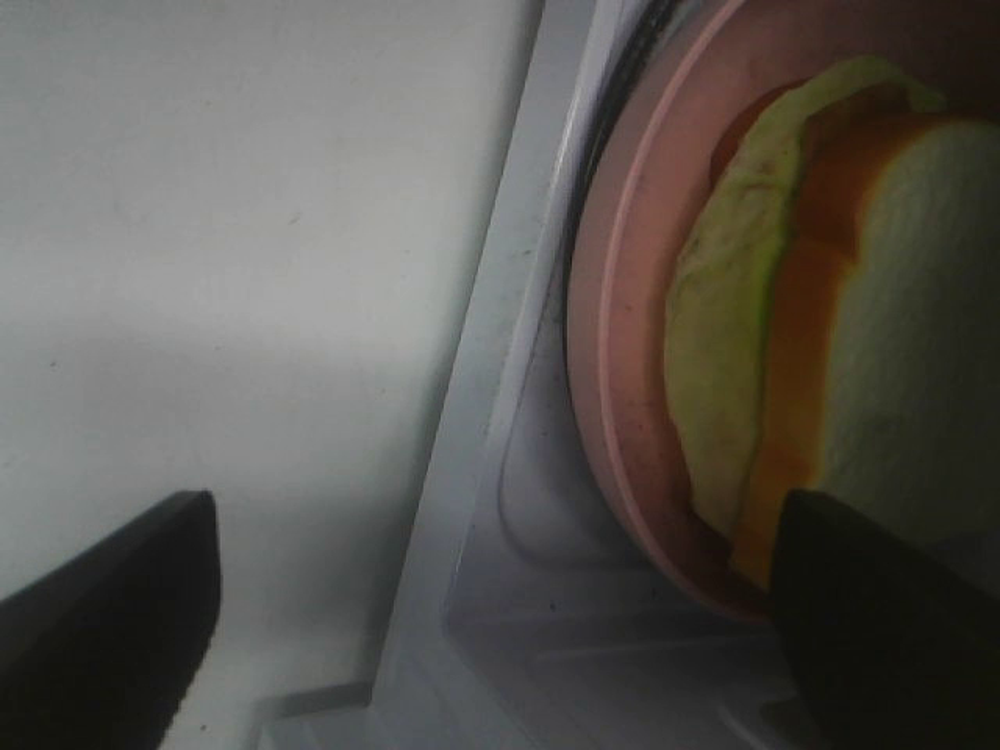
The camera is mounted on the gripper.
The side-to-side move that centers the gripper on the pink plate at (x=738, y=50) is 6.9 centimetres to the right.
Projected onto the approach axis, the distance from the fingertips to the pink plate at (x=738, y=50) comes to 13.2 centimetres.
